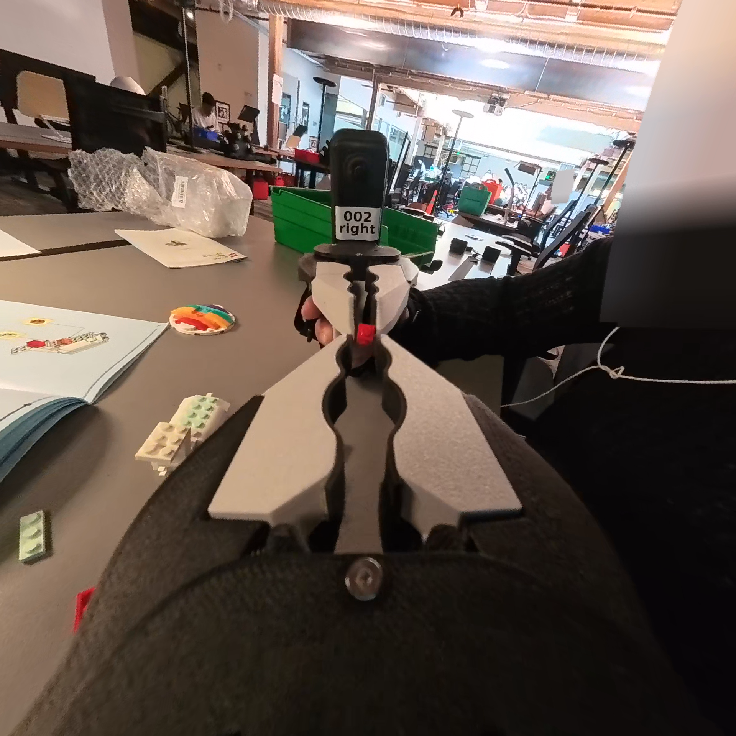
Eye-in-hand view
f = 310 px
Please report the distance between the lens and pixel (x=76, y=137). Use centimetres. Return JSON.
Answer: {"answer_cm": 148.1}
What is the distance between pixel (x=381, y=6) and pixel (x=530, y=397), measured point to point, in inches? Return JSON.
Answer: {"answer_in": 248.1}
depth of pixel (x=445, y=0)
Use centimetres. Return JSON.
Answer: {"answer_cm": 415.2}
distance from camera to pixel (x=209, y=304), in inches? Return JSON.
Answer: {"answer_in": 15.0}
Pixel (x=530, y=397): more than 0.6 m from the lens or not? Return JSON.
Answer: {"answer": true}
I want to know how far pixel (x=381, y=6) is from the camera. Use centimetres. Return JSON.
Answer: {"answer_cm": 442.9}
